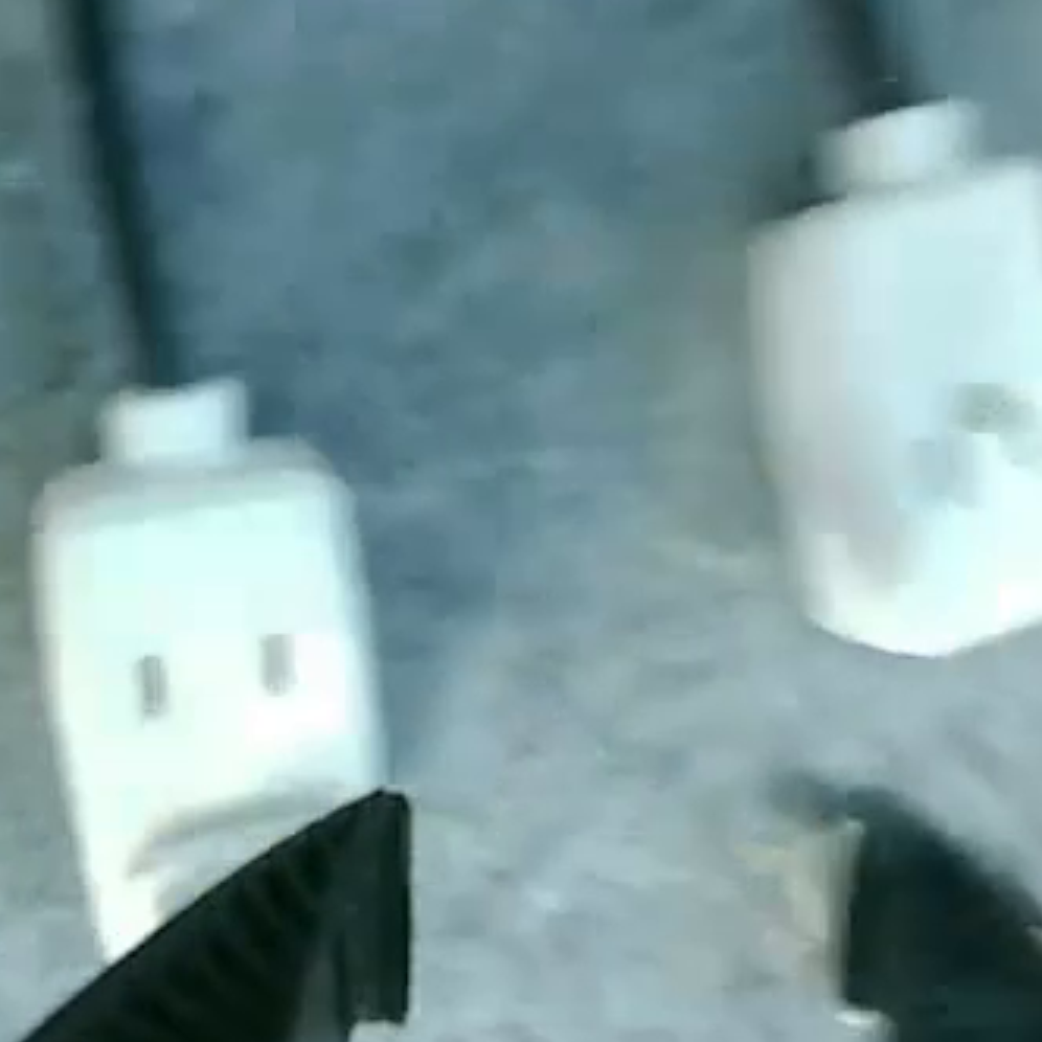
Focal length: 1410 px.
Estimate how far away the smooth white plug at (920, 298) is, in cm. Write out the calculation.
Physical size ≈ 5.7 cm
Endpoints: (887, 113), (982, 641)
Apparent size = √((982 − 887)² + (641 − 113)²) = 536 px
Depth = focal length × physical size / apparent size = 1410 × 5.7 / 536 = 15.0 cm
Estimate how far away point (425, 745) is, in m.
0.165
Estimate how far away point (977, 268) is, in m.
0.145
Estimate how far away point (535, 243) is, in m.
0.151
